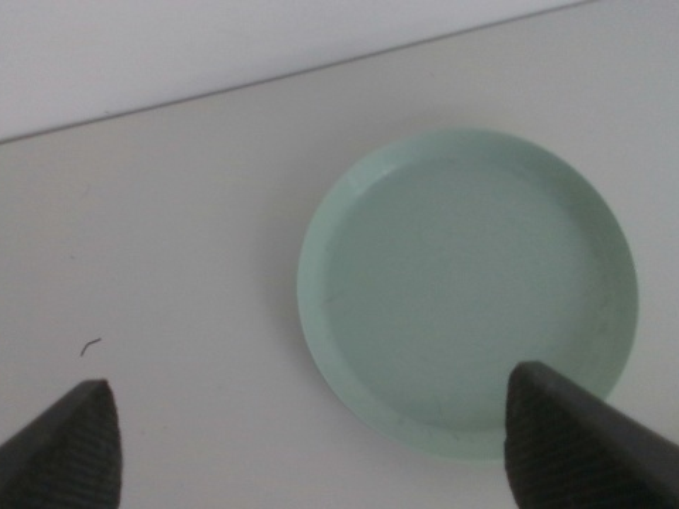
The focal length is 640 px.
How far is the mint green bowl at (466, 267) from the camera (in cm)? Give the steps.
Real span ≈ 19.4 cm
Opposite edges: (322, 371), (606, 206)
Apparent span = √((606 − 322)² + (371 − 206)²) = 328 px
Depth = focal length × real span / apparent span = 640 × 19.4 / 328 = 37.9 cm
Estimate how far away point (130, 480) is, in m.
0.38
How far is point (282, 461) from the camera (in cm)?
36.9
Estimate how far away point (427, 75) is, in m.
0.43
